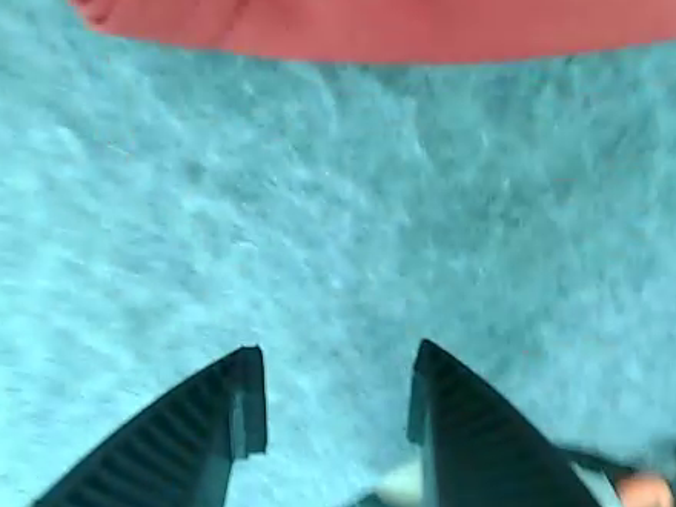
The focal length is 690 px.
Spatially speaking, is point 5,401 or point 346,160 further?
point 5,401

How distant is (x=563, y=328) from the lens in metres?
0.209

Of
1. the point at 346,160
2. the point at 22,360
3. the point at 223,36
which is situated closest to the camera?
the point at 223,36

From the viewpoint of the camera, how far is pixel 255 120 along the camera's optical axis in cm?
15.7

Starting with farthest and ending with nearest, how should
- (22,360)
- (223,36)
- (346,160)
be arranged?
(22,360) > (346,160) > (223,36)

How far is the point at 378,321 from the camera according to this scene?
0.197 metres

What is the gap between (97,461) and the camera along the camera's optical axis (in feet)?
0.322

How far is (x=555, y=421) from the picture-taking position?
0.232m

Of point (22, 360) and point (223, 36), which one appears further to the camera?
point (22, 360)

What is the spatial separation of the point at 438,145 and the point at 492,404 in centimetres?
7.4

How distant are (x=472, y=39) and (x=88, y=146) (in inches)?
3.48

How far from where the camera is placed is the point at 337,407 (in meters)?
0.214

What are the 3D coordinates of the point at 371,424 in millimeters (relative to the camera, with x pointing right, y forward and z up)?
(10, 221, -54)

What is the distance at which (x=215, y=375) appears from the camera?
0.398 ft

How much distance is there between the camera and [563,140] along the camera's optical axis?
0.172 metres

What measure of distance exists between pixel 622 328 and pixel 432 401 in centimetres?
12.0

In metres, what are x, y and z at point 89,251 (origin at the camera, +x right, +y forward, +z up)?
(-0.062, 0.170, 0.001)

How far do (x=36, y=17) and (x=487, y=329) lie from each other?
14.3 centimetres

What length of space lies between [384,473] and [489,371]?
52 mm

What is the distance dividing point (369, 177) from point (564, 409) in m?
0.112

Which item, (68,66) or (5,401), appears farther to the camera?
(5,401)

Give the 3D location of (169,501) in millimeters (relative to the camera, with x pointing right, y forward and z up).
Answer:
(-23, 93, -33)

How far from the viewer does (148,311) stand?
0.184 m
